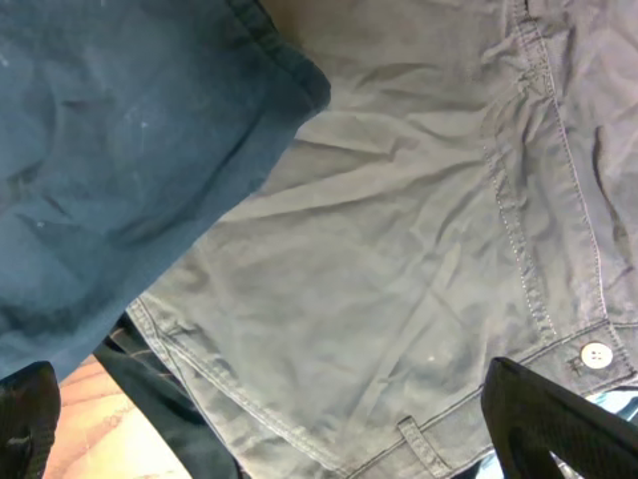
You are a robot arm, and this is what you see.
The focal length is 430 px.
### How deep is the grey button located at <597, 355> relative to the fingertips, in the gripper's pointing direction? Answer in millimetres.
137 mm

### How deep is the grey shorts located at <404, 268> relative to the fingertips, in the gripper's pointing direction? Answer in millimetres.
157 mm

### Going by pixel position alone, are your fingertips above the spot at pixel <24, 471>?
yes

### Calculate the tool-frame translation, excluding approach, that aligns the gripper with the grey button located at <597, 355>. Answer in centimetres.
right: 20.1 cm, down: 10.3 cm

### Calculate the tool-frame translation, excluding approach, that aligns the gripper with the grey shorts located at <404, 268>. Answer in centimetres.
right: 8.1 cm, down: 5.3 cm

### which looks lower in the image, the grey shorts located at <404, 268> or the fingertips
the fingertips

